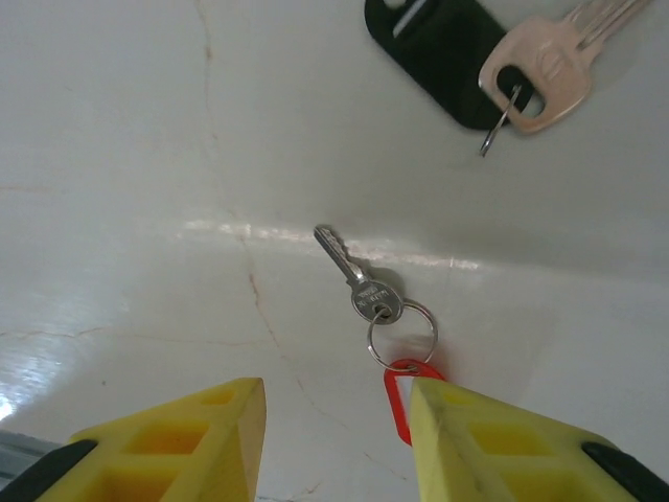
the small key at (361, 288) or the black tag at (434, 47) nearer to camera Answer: The black tag is closest.
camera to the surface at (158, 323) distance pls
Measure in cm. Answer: Around 16.3 centimeters.
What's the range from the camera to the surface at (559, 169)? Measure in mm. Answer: I'd say 107 millimeters.
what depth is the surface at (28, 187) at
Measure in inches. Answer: Its depth is about 5.9 inches.
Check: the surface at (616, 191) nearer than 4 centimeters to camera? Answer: No
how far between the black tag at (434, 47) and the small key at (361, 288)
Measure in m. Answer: About 0.072 meters apart.
